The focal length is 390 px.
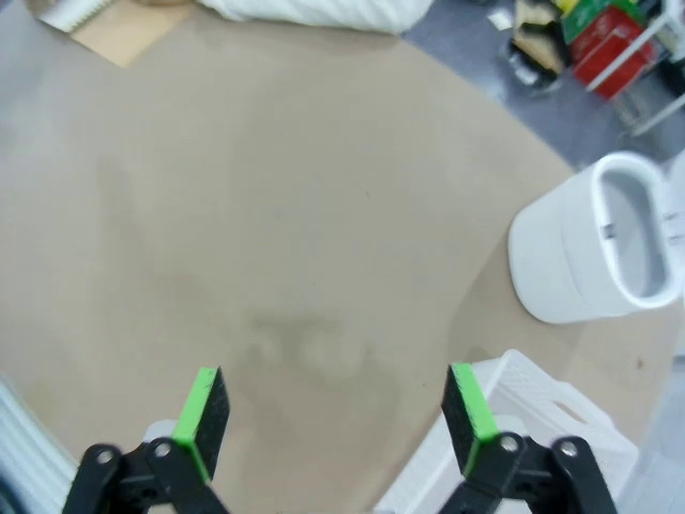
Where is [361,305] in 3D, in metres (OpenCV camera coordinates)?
(0.016, 0.033, 0.348)

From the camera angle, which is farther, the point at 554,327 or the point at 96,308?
the point at 554,327

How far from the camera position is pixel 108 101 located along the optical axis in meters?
0.352

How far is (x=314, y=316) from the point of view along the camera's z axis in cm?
34.1

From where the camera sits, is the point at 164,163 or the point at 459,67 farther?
the point at 459,67

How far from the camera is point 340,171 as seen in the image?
370 millimetres

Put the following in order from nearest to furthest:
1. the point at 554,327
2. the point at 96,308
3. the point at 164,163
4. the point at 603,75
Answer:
the point at 96,308
the point at 164,163
the point at 554,327
the point at 603,75

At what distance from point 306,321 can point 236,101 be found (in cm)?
23.7

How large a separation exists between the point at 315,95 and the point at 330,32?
0.101 meters

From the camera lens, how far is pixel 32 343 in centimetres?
29.4

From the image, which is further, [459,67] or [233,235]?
[459,67]

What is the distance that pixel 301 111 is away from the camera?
1.237 ft

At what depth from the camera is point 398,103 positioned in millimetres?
395

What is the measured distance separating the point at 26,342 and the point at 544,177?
593 mm

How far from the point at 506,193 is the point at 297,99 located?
0.245 m

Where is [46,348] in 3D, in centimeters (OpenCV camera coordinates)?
(-29.0, 7.8, 29.7)

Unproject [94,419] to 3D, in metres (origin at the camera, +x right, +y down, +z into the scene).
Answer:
(-0.233, 0.141, 0.293)

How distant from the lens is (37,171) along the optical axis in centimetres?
32.5

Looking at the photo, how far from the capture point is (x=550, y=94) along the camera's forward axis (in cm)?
156.1

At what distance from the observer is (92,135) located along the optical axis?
13.45 inches

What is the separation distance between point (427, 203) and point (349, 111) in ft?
0.413

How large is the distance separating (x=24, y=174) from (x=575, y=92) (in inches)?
84.85

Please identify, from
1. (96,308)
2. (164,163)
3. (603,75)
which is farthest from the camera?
(603,75)
